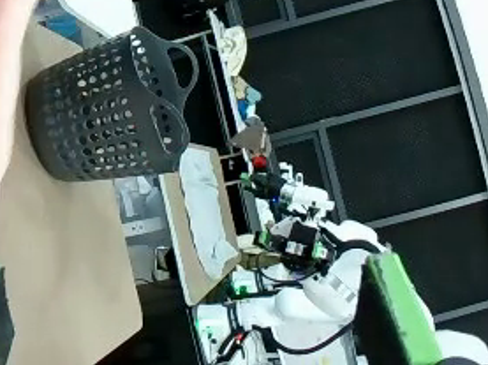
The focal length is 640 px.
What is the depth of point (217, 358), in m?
2.199
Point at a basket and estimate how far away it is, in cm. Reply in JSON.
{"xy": [104, 108], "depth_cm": 92.7}
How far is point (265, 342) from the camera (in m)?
2.900
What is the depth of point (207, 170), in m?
2.770
